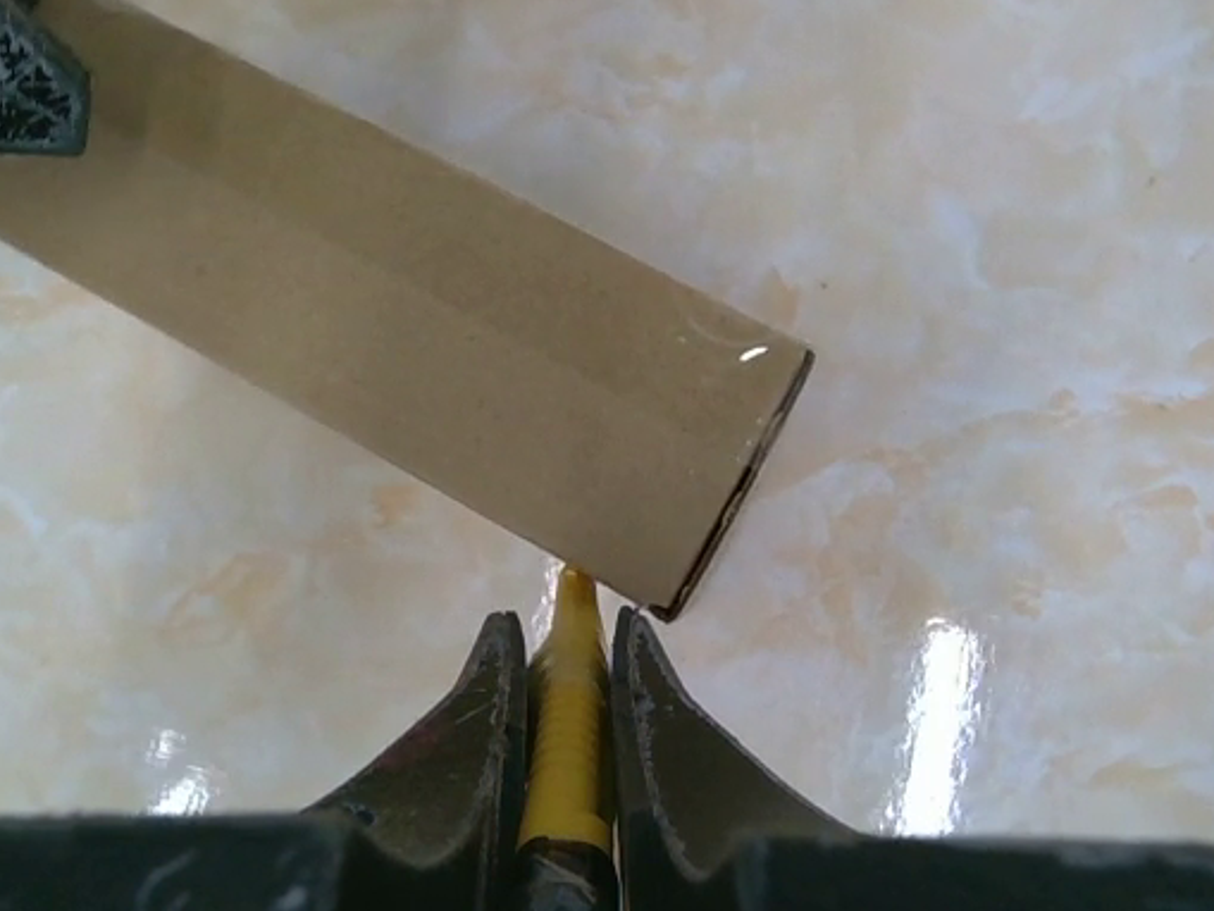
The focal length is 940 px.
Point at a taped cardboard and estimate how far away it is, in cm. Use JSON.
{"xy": [554, 382], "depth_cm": 15.6}
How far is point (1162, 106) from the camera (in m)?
0.242
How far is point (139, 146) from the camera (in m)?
0.167
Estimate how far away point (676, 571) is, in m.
0.153
